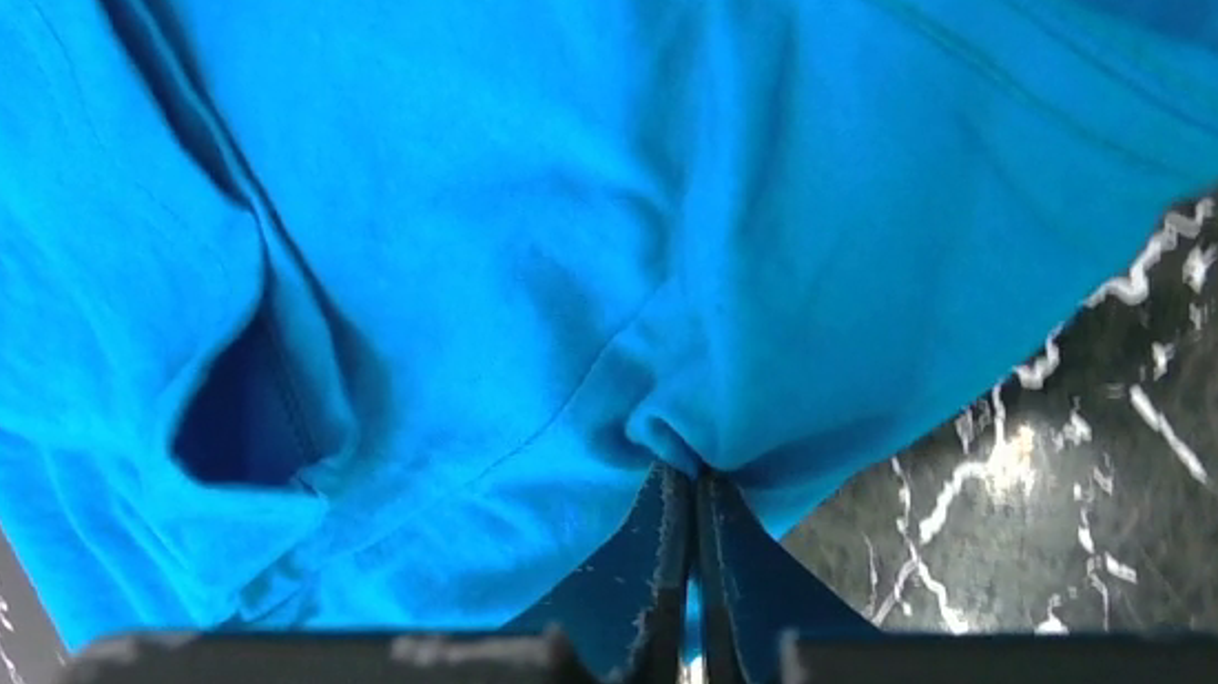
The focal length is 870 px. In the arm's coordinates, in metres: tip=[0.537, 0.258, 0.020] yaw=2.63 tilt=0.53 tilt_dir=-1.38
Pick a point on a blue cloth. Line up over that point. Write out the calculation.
Blue cloth: at (459, 173)
Where the gripper would land: (691, 478)
Gap right in the picture ~ -0.037 m
Gap up in the picture ~ 0.050 m
Picture right, in the arm's axes = (cos(yaw), sin(yaw)) = (cos(2.63), sin(2.63)) = (-0.872, 0.490)
Picture up, in the arm's axes = (-sin(yaw), cos(yaw)) = (-0.490, -0.872)
Move = gap right * picture right + gap up * picture up = -0.037 * (-0.872, 0.490) + 0.050 * (-0.490, -0.872) = (0.008, -0.062) m
Goal = tip + move = (0.537, 0.258) + (0.008, -0.062) = (0.545, 0.196) m
Length of the move = sqrt(0.008**2 + (-0.062)**2) = 0.063 m
Lined up before the move (within 0.02 m)? 0.063 >= 0.02, so no
